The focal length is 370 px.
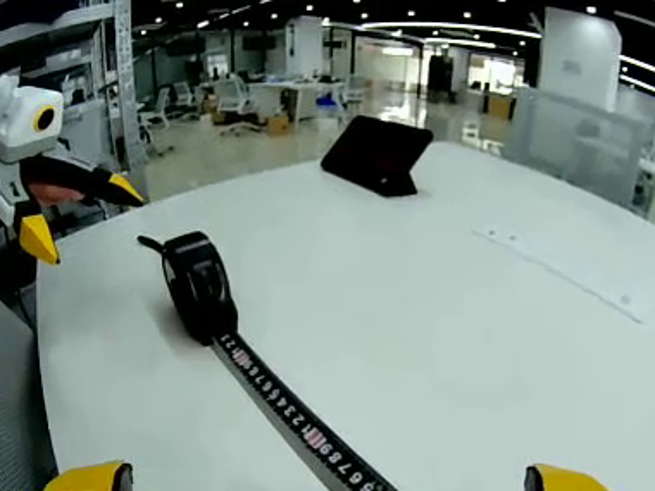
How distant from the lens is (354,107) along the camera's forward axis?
16.079 ft

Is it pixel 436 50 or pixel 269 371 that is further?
pixel 436 50

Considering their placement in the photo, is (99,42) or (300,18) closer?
(99,42)

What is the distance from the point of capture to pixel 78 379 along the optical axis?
252mm

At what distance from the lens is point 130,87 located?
0.865 meters

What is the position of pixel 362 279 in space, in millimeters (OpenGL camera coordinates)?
(38, -37, -395)

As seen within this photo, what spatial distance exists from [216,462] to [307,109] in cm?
477.4

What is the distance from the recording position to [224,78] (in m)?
4.966

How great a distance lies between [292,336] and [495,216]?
1.398 feet

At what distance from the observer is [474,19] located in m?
4.609

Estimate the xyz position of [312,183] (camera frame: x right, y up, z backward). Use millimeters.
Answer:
(-27, 115, -668)

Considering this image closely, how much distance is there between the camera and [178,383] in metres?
0.261

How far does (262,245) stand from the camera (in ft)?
1.501

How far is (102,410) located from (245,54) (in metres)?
6.107

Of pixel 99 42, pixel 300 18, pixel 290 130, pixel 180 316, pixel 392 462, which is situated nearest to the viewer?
pixel 392 462

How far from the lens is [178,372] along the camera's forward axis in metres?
0.271

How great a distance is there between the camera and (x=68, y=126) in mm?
937

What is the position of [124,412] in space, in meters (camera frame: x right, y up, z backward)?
(-0.158, -0.125, -0.229)

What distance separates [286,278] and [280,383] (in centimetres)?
15.6

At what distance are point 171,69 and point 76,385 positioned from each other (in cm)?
596.2

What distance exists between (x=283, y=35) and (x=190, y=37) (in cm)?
150.0

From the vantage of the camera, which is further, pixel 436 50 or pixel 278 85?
pixel 436 50

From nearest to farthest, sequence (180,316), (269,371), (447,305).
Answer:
(269,371)
(180,316)
(447,305)
